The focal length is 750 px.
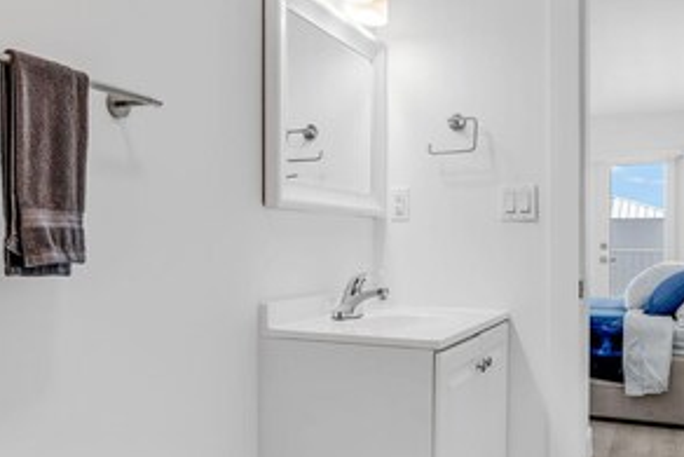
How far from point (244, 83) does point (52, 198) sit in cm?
83

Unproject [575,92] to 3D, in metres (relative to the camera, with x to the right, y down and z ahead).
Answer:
(0.70, -0.40, 2.35)

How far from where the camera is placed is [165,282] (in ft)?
5.07

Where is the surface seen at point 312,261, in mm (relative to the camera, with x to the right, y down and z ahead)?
(-88, 101, 2191)

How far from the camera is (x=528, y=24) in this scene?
2431mm

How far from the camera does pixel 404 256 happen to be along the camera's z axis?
2.58 m

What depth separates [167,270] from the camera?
1555mm

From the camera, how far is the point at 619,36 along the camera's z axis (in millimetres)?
4730

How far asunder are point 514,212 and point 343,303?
2.08ft

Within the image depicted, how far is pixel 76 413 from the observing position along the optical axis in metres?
1.30

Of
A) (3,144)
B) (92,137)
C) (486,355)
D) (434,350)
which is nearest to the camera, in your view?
(3,144)

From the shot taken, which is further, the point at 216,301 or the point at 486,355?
the point at 486,355

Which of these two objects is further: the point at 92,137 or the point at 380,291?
the point at 380,291

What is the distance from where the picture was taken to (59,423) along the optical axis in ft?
4.15

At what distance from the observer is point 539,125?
7.86 ft

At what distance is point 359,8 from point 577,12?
657mm

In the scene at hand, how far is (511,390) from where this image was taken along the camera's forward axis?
239cm

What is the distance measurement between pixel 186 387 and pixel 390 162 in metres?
1.28

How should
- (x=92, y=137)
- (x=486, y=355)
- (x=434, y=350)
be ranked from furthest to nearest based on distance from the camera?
(x=486, y=355), (x=434, y=350), (x=92, y=137)

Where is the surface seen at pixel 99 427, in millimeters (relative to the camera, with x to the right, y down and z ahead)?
(-450, 370, 1351)

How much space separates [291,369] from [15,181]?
3.06 ft

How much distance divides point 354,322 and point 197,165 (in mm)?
684

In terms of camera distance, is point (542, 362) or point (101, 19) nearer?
point (101, 19)
